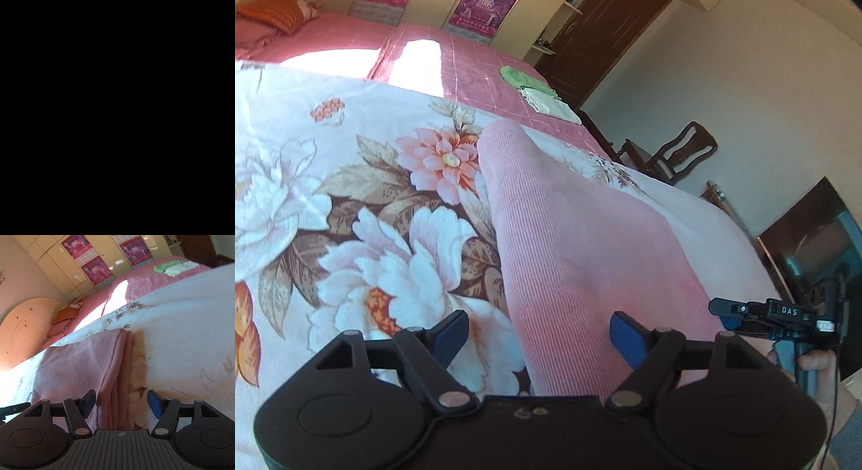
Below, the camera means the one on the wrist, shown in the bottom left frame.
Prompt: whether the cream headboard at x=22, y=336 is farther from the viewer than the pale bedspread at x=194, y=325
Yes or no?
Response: Yes

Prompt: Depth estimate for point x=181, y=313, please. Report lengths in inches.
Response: Approximately 8.2in

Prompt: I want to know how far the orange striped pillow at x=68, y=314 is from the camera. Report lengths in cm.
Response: Approximately 162.9cm

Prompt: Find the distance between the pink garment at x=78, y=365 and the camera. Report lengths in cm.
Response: Approximately 22.9cm

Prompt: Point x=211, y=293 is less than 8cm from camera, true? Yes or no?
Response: No

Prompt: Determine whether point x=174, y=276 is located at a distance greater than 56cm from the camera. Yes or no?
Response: Yes

